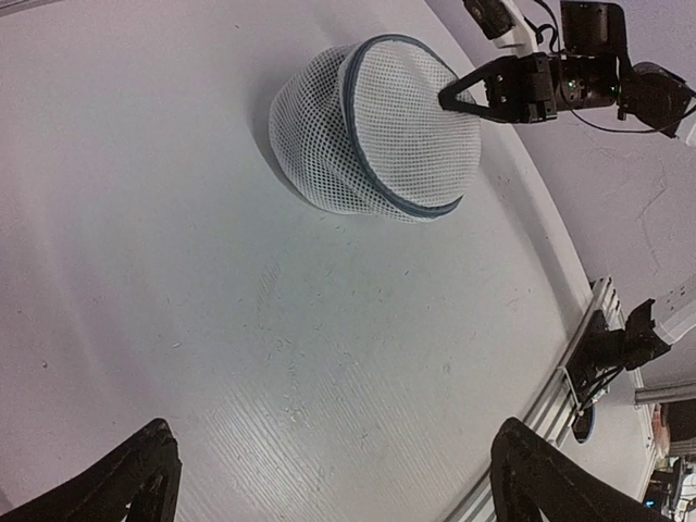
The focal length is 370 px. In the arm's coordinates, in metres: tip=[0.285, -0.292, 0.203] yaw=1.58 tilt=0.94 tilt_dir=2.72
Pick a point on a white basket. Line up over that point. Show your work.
White basket: pixel (365, 141)
Spot straight below the gripper: (207, 410)
Offset right in the picture: about 0.081 m
Offset up in the picture: about 0.202 m
Picture right, in the arm's axes = (cos(yaw), sin(yaw)) = (cos(1.58), sin(1.58)) = (-0.009, 1.000)
Picture up, in the arm's axes = (-sin(yaw), cos(yaw)) = (-1.000, -0.009)
Move = offset right * picture right + offset up * picture up = 0.081 * (-0.009, 1.000) + 0.202 * (-1.000, -0.009) = (-0.203, 0.079) m
Target = tip + move = (0.285, -0.292) + (-0.203, 0.079) = (0.082, -0.213) m
Length of the move = sqrt((-0.203)^2 + 0.079^2) = 0.218 m
Lined up already (within 0.02 m)? 0.218 >= 0.02, so no
